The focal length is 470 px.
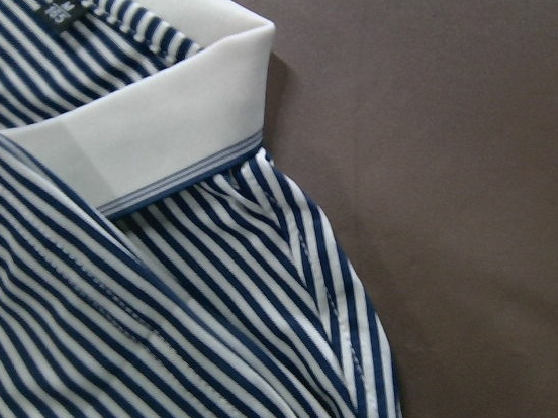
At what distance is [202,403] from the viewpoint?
0.476 feet

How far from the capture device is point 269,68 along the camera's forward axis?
0.546ft

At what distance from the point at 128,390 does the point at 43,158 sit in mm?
84

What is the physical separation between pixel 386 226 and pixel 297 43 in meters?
0.07

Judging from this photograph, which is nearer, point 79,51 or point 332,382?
point 332,382

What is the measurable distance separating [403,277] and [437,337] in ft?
0.07

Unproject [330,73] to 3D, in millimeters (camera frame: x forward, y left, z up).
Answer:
(163, -18, 47)

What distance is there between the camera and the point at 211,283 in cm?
15.5

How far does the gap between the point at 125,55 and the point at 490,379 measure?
0.16m

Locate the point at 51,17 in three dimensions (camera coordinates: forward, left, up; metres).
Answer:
(0.174, 0.083, 0.070)

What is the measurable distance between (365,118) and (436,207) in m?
0.04

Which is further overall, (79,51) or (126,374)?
(79,51)

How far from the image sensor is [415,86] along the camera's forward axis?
0.16 meters

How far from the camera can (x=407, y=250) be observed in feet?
0.50

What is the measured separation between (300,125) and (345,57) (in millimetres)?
29

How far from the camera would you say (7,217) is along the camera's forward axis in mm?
155

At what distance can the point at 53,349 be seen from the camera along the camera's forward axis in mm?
153

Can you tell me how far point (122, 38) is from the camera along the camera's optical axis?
0.17m

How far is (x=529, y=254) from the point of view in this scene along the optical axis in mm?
146

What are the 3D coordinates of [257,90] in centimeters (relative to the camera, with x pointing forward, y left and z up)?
(15.2, 0.7, 3.8)
